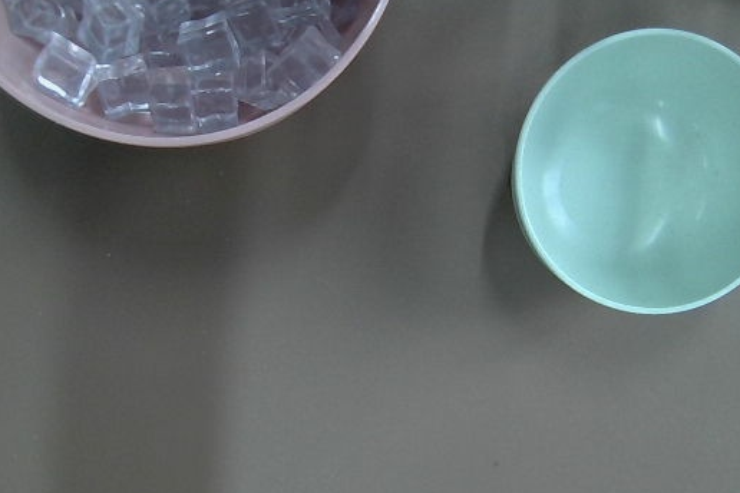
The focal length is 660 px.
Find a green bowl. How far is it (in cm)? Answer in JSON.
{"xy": [653, 168], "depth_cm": 36.0}
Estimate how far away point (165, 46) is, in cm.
30.3
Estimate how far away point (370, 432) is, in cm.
37.0
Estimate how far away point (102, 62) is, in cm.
30.2
